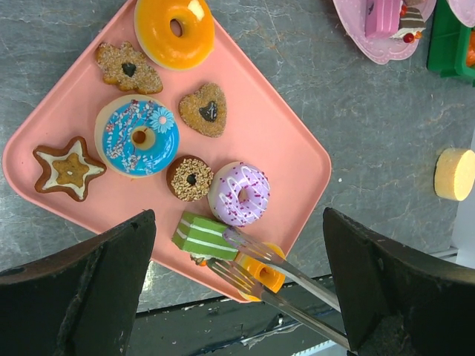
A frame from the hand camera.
Pushing the plastic tray at (266, 136) to the blue donut at (126, 153) moves it, in depth from the camera, closer
Left/right direction to push the star-shaped toy cookie at (70, 168) to the big toy donut at (238, 196): right.
The heart cookie at (202, 109), as compared with the blue donut at (126, 153), is found further to the right in the image.
versus the plastic tray at (266, 136), the star-shaped toy cookie at (70, 168) in camera depth: closer
To place the plastic tray at (266, 136) at the blue donut at (126, 153), the robot would have to move it horizontally to the left in the image.
The vertical direction in the picture that takes the big toy donut at (238, 196) to the plastic tray at (266, 136) is up.
In image terms, the vertical direction the heart cookie at (202, 109) must move to reach the star-shaped toy cookie at (70, 168) is down.
